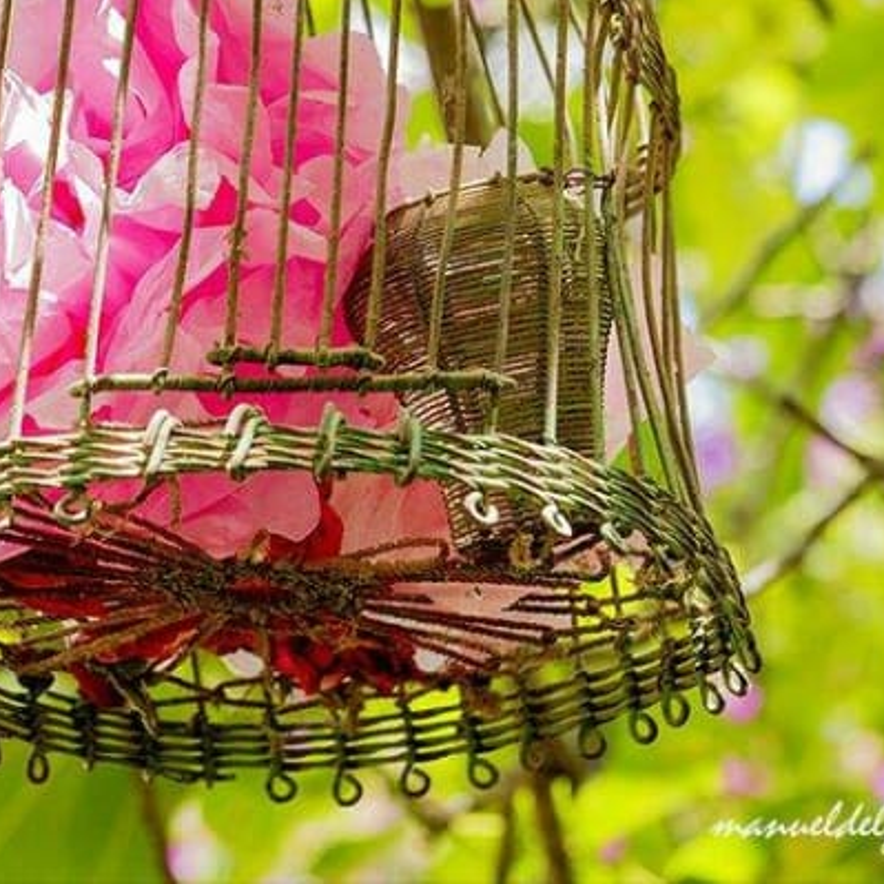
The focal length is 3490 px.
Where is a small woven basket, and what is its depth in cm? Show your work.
Location: (497, 320)
Endpoints: (484, 182), (515, 537)
Size in pixels = √((515 − 484)² + (537 − 182)²) = 356 px
True size ≈ 9.2 cm
Distance = focal length × true size / size in pixels = 3490 × 9.2 / 356 = 90.2 cm
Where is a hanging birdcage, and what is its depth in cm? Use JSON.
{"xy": [240, 216], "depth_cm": 87.2}
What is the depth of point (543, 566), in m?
0.884
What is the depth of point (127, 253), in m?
0.902
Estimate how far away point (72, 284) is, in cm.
89.5
